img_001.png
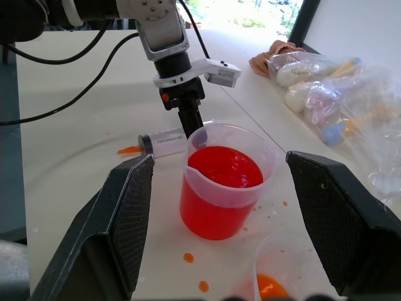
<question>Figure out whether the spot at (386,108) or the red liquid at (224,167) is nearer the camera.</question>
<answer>red liquid at (224,167)</answer>
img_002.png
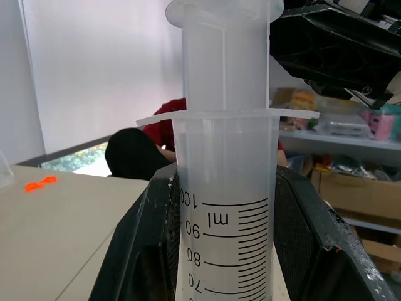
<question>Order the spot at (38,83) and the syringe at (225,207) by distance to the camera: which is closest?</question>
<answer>syringe at (225,207)</answer>
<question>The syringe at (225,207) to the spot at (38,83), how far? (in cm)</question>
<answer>96.5</answer>
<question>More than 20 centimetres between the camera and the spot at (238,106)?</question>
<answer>no</answer>
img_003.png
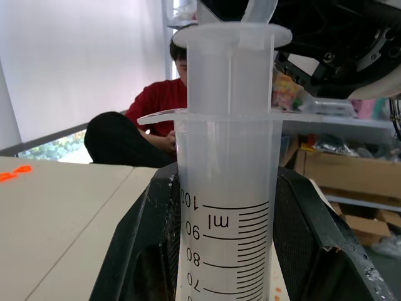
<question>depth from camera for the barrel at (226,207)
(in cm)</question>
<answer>7.9</answer>
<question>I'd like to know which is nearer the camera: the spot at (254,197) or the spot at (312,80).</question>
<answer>spot at (254,197)</answer>
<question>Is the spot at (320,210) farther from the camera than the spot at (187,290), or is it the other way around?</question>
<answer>spot at (187,290)</answer>
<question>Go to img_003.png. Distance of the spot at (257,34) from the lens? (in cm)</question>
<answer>7.1</answer>
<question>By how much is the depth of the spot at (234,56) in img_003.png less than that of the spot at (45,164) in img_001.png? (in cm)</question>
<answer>25.4</answer>
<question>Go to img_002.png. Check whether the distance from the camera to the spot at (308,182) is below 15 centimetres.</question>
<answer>yes</answer>
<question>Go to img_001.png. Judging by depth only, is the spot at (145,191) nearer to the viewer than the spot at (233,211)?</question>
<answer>yes</answer>
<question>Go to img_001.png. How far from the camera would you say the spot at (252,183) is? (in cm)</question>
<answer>26.2</answer>
